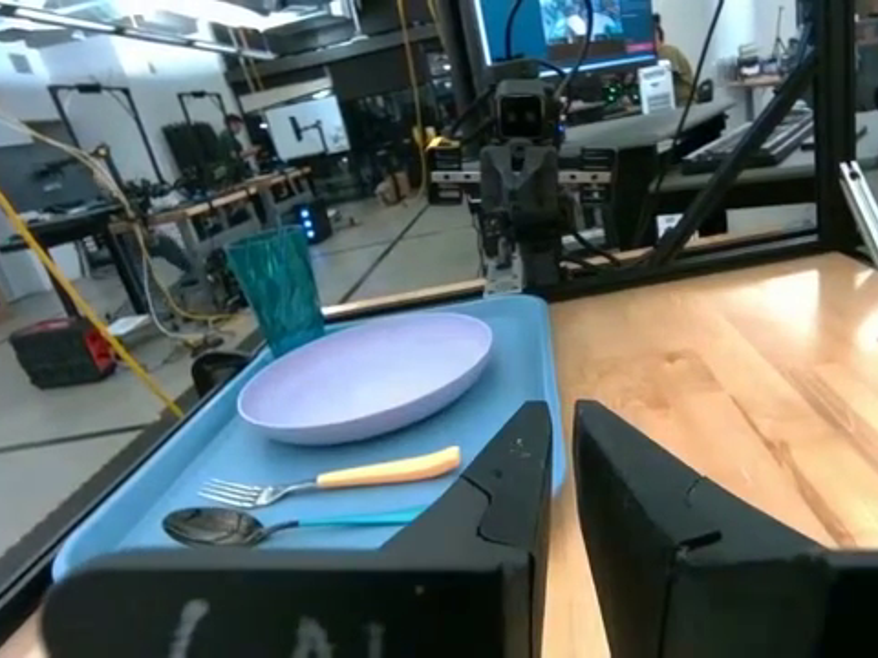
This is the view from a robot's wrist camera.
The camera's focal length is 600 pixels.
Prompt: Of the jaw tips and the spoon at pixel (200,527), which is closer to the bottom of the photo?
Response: The spoon at pixel (200,527) is nearer the bottom of the photo than the jaw tips.

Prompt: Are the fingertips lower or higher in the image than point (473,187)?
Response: The fingertips are lower in the image.

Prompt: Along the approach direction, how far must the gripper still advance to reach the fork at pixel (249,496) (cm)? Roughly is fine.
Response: Looks like 29 centimetres.

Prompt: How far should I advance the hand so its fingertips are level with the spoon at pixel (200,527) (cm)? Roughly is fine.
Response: Roughly 23 centimetres ahead of the tips.

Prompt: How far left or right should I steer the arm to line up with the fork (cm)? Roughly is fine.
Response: Estimate: 21 centimetres left.

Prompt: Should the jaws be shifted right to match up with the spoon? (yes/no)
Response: no

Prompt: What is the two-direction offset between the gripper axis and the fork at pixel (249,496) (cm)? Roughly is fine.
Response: Shift 21 centimetres left and 22 centimetres down.

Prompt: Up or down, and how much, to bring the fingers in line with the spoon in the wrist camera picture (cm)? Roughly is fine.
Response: 20 centimetres down.

